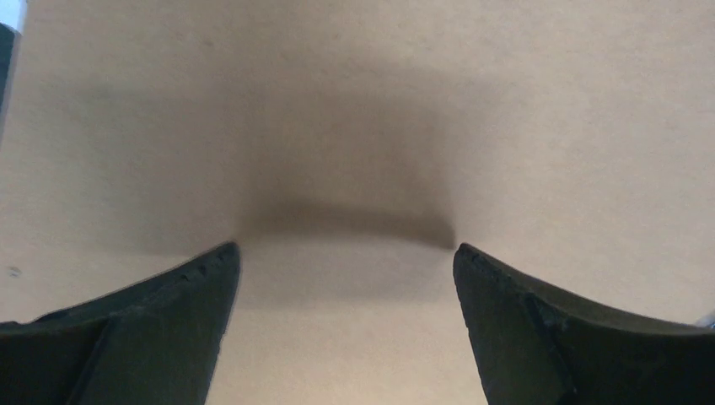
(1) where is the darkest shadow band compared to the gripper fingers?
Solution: it's on the tan surface, between the tips of the two fingers.
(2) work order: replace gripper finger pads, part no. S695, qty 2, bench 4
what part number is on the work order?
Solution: S695
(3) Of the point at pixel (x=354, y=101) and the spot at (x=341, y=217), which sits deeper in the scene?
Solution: The spot at (x=341, y=217) is further.
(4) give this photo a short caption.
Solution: two black gripper fingers over a bare, shadowed tan surface.
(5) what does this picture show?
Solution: it's a close, slightly blurry view of a plain tan surface with soft shadows on it and two dark gripper fingers reaching in from the bottom corners.
